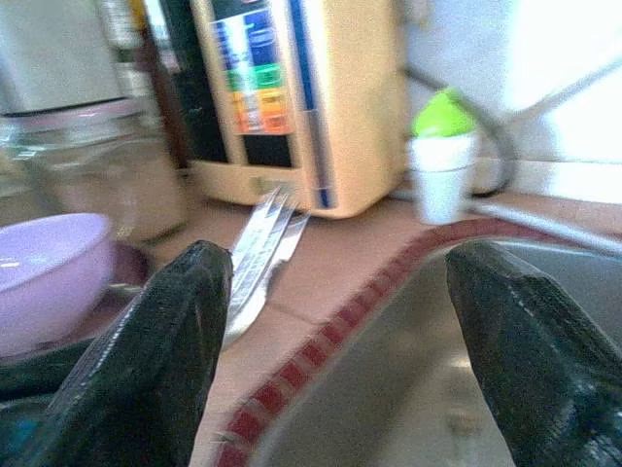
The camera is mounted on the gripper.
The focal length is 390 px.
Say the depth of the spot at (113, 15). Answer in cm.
approx. 36.7 cm
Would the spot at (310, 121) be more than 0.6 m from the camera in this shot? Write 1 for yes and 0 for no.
0
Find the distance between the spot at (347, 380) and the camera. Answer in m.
approx. 0.263 m
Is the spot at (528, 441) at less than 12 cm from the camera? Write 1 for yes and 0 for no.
1
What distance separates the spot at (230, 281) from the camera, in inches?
approx. 4.0 in
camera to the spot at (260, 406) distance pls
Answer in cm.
approx. 21.1 cm
